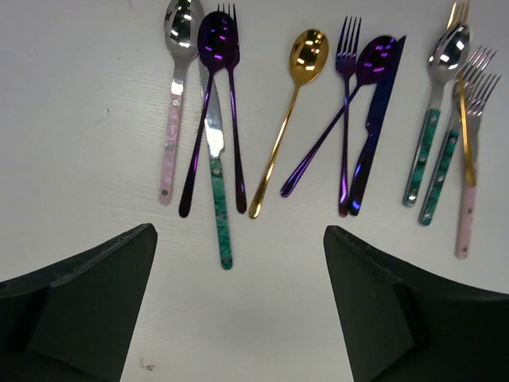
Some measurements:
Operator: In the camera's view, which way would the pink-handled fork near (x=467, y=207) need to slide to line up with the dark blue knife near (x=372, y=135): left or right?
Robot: Left.
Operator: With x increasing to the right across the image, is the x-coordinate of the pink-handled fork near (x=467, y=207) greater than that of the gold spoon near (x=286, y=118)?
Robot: Yes.
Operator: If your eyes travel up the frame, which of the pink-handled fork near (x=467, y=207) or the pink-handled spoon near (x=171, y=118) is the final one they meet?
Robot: The pink-handled spoon.
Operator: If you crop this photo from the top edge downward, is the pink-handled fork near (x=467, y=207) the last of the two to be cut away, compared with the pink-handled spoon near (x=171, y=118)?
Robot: Yes.
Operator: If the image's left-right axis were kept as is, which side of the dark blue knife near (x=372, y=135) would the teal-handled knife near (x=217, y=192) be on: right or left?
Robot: Left.
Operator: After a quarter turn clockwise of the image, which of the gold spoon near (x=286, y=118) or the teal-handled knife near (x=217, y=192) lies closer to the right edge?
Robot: The gold spoon.
